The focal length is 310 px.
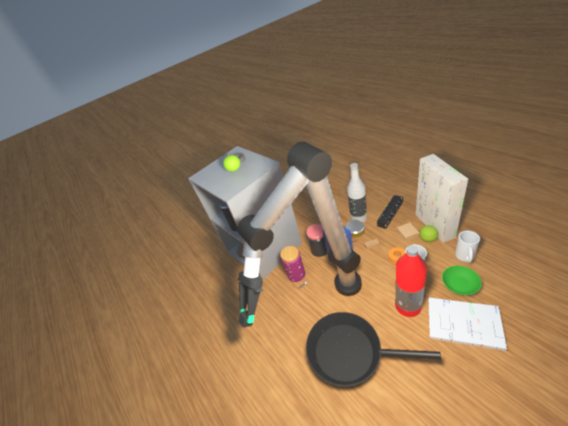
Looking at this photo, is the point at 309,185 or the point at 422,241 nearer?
the point at 309,185

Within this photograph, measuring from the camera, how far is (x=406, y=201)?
1.46m

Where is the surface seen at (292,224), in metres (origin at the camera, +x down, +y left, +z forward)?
(0.051, -0.036, 1.320)

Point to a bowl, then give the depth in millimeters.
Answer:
(461, 280), 1112 millimeters

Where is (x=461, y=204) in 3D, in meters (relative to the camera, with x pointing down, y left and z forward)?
(-0.031, -0.648, 1.129)

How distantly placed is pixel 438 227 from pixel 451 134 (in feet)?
2.66

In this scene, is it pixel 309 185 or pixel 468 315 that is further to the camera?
pixel 468 315

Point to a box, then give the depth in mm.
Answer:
[440, 196], 1149 mm

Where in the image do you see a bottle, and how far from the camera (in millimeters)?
(410, 282), 927 millimeters

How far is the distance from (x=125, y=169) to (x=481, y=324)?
7.959ft

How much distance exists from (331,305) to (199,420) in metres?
0.57

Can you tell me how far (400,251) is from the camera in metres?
1.24

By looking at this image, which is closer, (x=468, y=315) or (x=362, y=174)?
(x=468, y=315)

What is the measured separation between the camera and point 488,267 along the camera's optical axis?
1128mm

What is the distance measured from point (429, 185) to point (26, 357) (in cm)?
180.5

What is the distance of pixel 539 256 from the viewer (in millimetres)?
1114

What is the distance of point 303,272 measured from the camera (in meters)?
1.26

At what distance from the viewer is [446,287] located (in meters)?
1.08

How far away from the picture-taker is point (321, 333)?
1081 millimetres

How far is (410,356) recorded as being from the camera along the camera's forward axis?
92.0 centimetres
